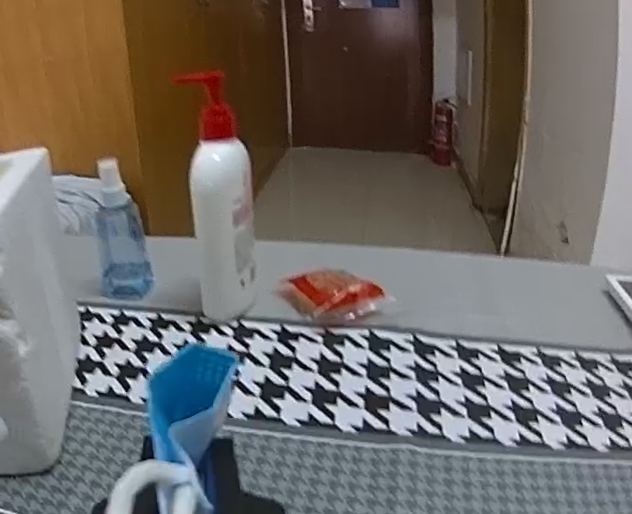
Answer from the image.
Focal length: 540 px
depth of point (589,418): 0.34 metres
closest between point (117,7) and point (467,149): point (117,7)
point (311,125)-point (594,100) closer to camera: point (594,100)
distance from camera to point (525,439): 0.33 metres
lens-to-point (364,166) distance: 3.59 metres
